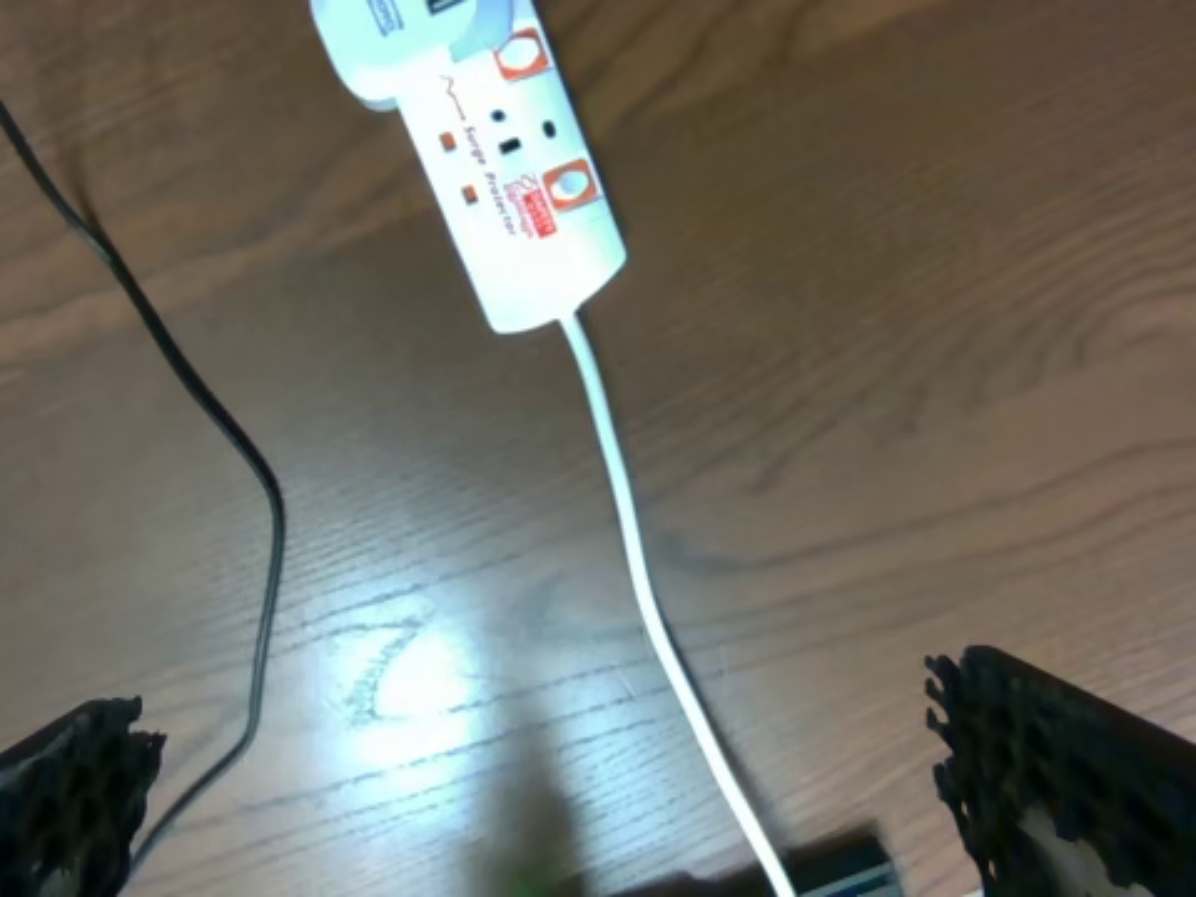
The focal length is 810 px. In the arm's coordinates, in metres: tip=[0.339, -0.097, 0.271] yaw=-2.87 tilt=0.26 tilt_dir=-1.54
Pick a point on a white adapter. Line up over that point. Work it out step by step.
White adapter: at (449, 61)
Going straight down, the gripper lands at: (476, 412)
Offset right in the picture ~ -0.010 m
Offset up in the picture ~ 0.137 m
Picture right, in the arm's axes = (cos(yaw), sin(yaw)) = (cos(-2.87), sin(-2.87)) = (-0.963, -0.268)
Picture up, in the arm's axes = (-sin(yaw), cos(yaw)) = (0.268, -0.963)
Move = offset right * picture right + offset up * picture up = -0.010 * (-0.963, -0.268) + 0.137 * (0.268, -0.963) = (0.046, -0.129) m
Goal = tip + move = (0.339, -0.097) + (0.046, -0.129) = (0.385, -0.226) m
Distance to move = sqrt(0.046**2 + (-0.129)**2) = 0.137 m
Already lined up (within 0.02 m)? 0.137 >= 0.02, so no
